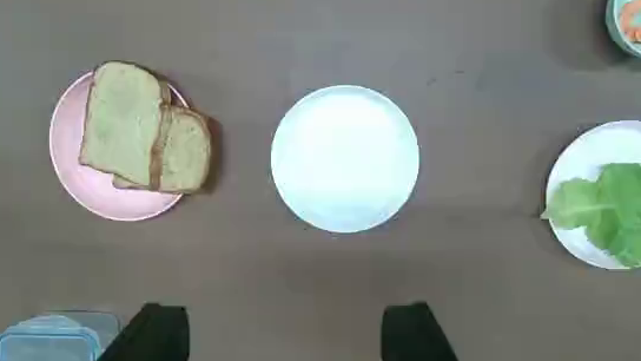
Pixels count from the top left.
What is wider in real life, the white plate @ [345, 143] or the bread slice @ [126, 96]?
the white plate
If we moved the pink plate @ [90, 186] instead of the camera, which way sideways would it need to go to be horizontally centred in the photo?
right
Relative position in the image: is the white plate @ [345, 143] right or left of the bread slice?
right
